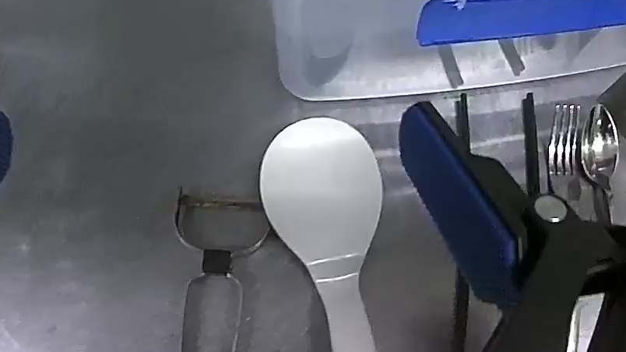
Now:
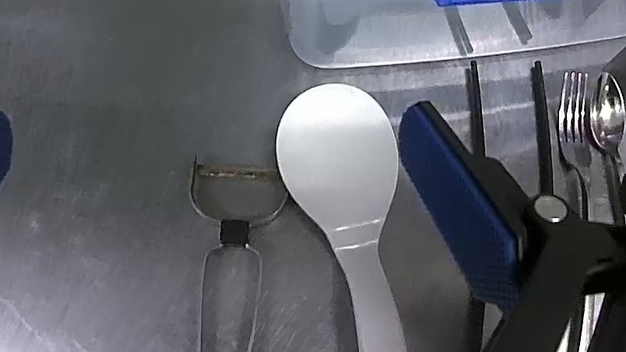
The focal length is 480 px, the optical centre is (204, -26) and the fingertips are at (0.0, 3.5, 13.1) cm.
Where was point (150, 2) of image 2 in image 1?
[143, 31]
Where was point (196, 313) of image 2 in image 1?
[177, 338]
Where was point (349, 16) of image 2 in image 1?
[337, 50]
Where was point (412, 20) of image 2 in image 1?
[402, 53]
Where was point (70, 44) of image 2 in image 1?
[63, 71]
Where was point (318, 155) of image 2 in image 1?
[301, 188]
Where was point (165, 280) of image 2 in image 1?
[148, 305]
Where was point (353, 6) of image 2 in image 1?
[340, 42]
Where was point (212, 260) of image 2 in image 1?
[194, 288]
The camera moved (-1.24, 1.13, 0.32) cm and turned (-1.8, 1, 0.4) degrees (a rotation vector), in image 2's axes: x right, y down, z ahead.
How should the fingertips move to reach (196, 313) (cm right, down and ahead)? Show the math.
In image 1: (177, 338)
Lens distortion: too large to triangulate
Depth ≈ 20.7 cm
Right of the camera ≈ -0.5 cm
Down from the camera ≈ 17.9 cm
Offset = (right, down, depth) - fingertips = (-0.5, 17.9, 20.7) - (0.0, 3.5, 13.1) = (-0.5, 14.4, 7.6) cm
Between the fingers? no
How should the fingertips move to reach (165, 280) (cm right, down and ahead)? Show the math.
In image 1: (148, 305)
Lens distortion: too large to triangulate
Depth ≈ 22.1 cm
Right of the camera ≈ -2.1 cm
Down from the camera ≈ 16.6 cm
Offset = (right, down, depth) - fingertips = (-2.1, 16.6, 22.1) - (0.0, 3.5, 13.1) = (-2.1, 13.1, 9.0) cm
Between the fingers? no
